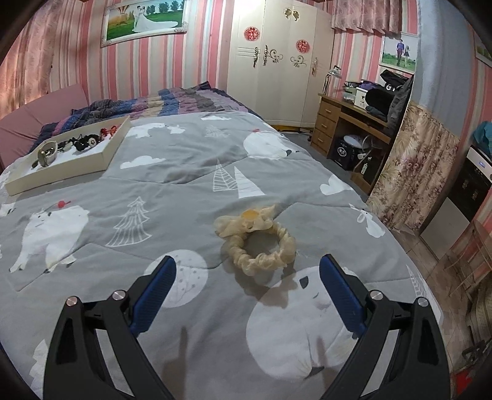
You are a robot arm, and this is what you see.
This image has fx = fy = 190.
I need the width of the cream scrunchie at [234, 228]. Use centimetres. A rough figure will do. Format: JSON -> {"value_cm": 6}
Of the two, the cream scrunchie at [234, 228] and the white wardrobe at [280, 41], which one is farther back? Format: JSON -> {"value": "white wardrobe"}
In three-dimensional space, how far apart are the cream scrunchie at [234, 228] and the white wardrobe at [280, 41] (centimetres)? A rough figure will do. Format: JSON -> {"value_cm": 276}
